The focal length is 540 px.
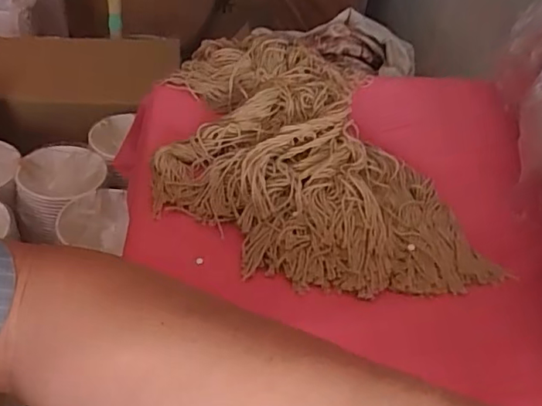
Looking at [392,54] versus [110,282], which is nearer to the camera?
[110,282]

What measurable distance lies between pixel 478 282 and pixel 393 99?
290 millimetres

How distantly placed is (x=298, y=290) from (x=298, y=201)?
6.9 centimetres

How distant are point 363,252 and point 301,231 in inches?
1.87

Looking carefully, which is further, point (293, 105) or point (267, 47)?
point (267, 47)

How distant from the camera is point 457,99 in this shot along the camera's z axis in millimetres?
638

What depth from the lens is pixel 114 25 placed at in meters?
1.58

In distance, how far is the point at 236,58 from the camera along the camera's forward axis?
55.8 cm

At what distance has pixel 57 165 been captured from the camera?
38.56 inches

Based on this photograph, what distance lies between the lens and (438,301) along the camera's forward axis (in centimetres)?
41.0

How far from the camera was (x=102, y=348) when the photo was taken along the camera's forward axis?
27.6 cm

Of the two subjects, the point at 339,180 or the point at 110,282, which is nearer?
the point at 110,282

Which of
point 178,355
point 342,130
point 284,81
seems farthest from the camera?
point 284,81

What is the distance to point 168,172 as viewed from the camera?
46.4 centimetres

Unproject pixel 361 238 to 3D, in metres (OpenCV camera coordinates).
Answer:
(0.065, 0.026, 0.417)

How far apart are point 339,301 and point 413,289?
0.06 metres

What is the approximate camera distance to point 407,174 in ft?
1.62

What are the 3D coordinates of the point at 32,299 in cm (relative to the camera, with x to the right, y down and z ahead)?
(-13.6, 5.5, 29.3)

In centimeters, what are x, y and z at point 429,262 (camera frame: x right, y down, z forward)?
(11.5, 4.3, 42.7)

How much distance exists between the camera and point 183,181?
467 millimetres

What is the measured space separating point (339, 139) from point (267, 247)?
0.12 meters

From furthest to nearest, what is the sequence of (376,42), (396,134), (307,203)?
1. (376,42)
2. (396,134)
3. (307,203)

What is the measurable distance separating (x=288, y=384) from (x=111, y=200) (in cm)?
72.0
